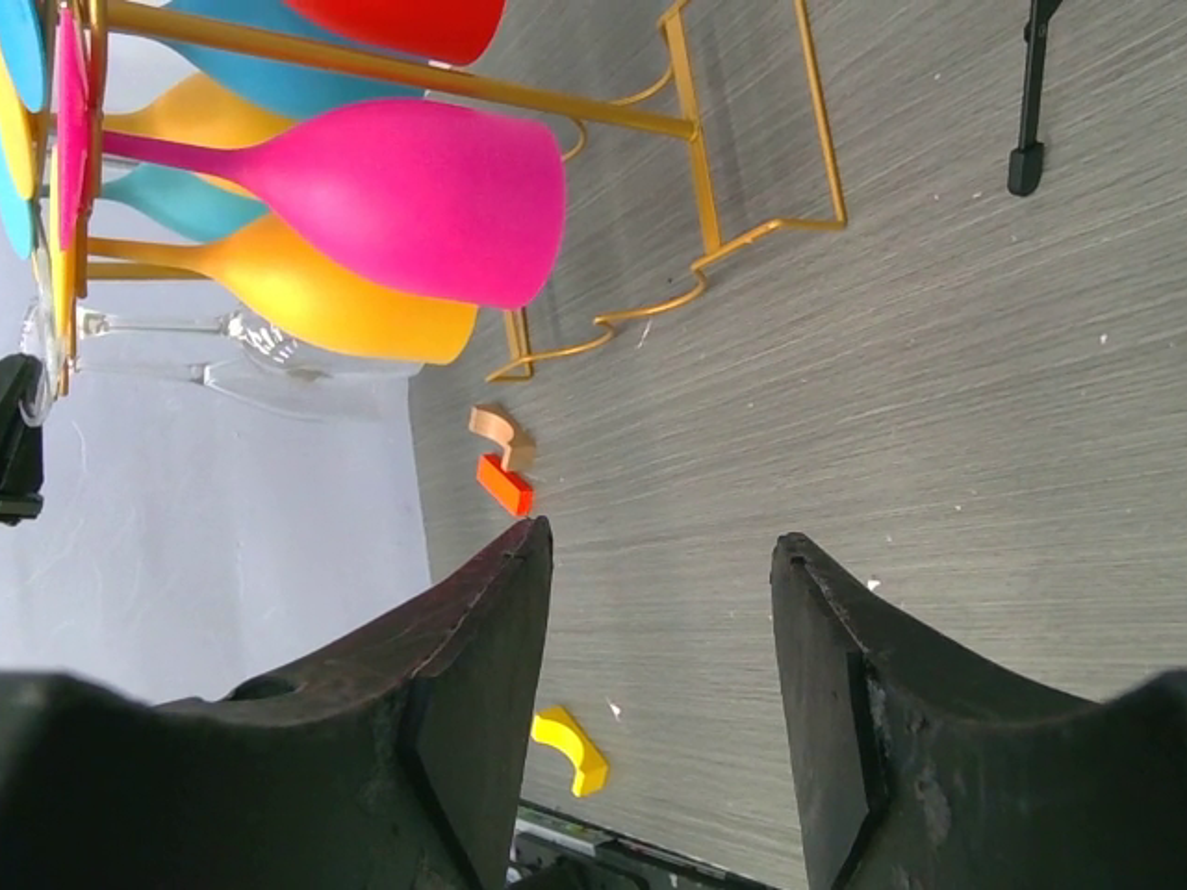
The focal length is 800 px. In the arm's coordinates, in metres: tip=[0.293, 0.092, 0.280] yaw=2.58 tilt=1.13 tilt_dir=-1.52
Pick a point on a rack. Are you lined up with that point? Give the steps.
Rack: pixel (755, 167)
Going straight down, the gripper lands at: (1181, 472)
Gap right in the picture ≈ -0.231 m
Gap up in the picture ≈ 0.169 m
Picture right, in the arm's axes = (cos(yaw), sin(yaw)) = (cos(2.58), sin(2.58)) = (-0.846, 0.533)
Picture up, in the arm's axes = (-sin(yaw), cos(yaw)) = (-0.533, -0.846)
Move = gap right × picture right + gap up × picture up = -0.231 × (-0.846, 0.533) + 0.169 × (-0.533, -0.846) = (0.105, -0.266) m
Target = tip + move = (0.293, 0.092) + (0.105, -0.266) = (0.398, -0.174) m
Length of the move = √(0.105² + (-0.266)²) = 0.286 m
Lined up (within 0.02 m)? 0.286 ≥ 0.02, so no
